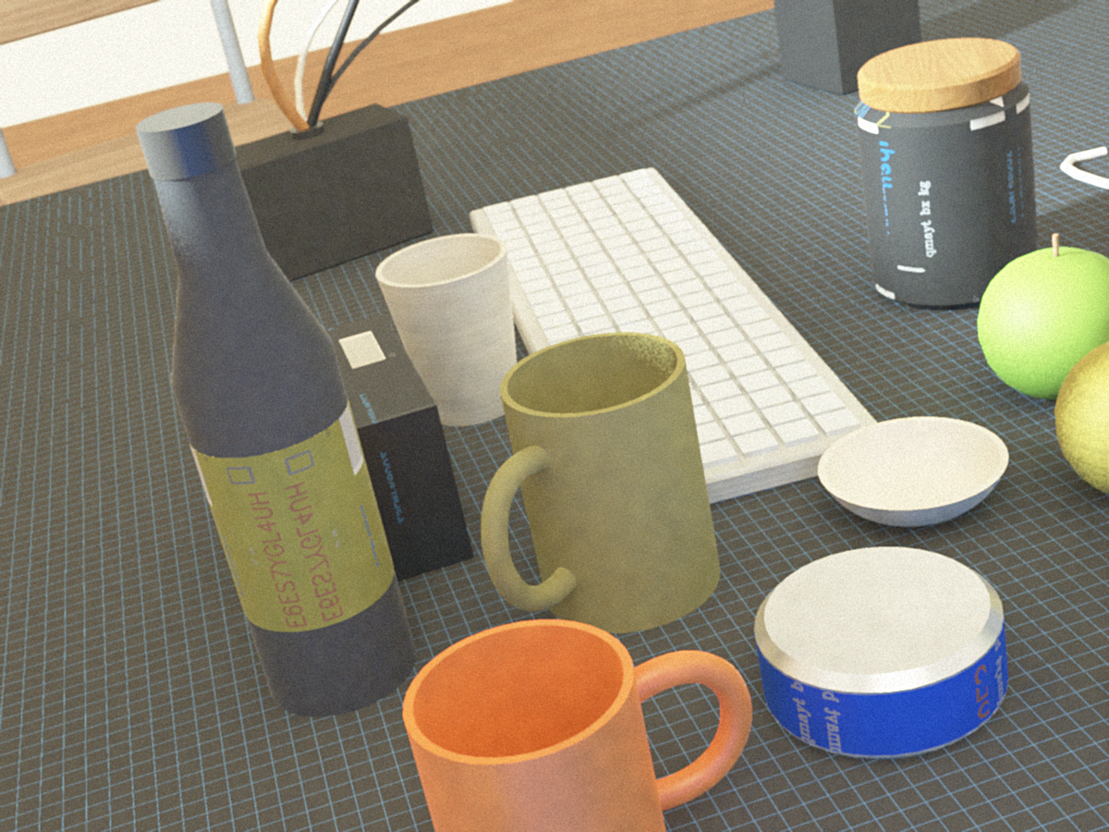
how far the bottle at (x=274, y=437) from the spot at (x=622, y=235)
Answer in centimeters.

roughly 45.4 cm

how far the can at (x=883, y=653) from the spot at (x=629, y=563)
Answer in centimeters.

roughly 11.9 cm

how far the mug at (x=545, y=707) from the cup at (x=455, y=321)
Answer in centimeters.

roughly 30.5 cm

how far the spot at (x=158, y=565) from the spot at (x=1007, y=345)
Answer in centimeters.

roughly 40.0 cm

